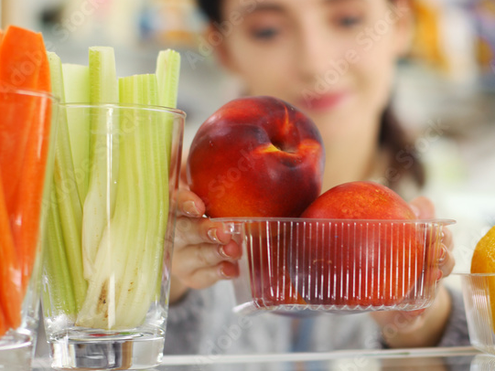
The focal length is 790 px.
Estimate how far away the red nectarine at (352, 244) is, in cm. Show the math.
Edge pixels: (294, 248), (424, 248)
Actual size: about 7.4 cm
Size in the image = 424 - 294 = 130 px
Distance from the camera = focal length * actual size / size in the image = 790 * 7.4 / 130 = 45.0 cm
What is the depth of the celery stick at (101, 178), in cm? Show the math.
Edge pixels: (99, 46), (90, 278)
Actual size: about 12.2 cm
Size in the image = sqrt((99 - 90)^2 + (278 - 46)^2) = 232 px
Distance from the camera = focal length * actual size / size in the image = 790 * 12.2 / 232 = 41.5 cm
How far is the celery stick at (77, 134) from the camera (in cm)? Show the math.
Edge pixels: (77, 64), (81, 203)
Actual size: about 7.2 cm
Size in the image = sqrt((81 - 77)^2 + (203 - 64)^2) = 139 px
Distance from the camera = focal length * actual size / size in the image = 790 * 7.2 / 139 = 40.9 cm
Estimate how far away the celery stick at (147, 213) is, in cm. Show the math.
Edge pixels: (146, 75), (142, 320)
Actual size: about 13.3 cm
Size in the image = sqrt((146 - 142)^2 + (320 - 75)^2) = 245 px
Distance from the camera = focal length * actual size / size in the image = 790 * 13.3 / 245 = 42.9 cm
